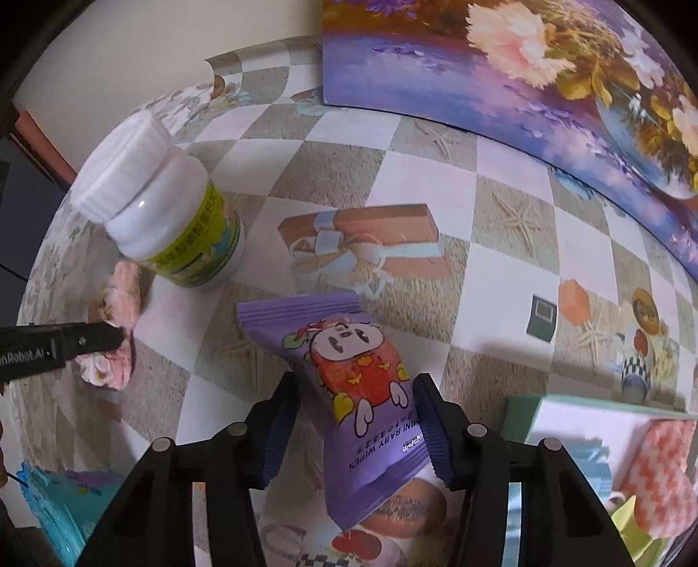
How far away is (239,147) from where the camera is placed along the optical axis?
0.184m

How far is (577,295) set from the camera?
129 millimetres

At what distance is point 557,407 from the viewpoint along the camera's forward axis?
0.351 ft

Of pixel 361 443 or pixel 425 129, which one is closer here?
pixel 361 443

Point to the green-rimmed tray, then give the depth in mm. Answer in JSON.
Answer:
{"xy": [524, 419], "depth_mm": 92}

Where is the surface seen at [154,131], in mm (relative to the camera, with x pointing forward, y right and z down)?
(62, -73, -65)

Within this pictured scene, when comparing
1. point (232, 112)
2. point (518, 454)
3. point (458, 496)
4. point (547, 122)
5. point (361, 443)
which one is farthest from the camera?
point (232, 112)

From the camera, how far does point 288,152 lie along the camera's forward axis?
176 mm

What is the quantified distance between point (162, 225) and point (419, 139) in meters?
0.181

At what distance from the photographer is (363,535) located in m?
0.103

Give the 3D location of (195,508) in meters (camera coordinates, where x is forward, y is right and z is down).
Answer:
(0.108, -0.097, 0.124)

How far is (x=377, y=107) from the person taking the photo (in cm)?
18.1

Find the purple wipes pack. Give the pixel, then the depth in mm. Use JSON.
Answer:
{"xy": [349, 384], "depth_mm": 86}

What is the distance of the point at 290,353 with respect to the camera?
93 millimetres

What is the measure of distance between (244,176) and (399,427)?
0.191 metres

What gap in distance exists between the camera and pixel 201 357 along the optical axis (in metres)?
0.135

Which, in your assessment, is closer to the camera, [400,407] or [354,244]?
[400,407]

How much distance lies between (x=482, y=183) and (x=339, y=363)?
0.156m

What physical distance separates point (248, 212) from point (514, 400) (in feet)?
0.631
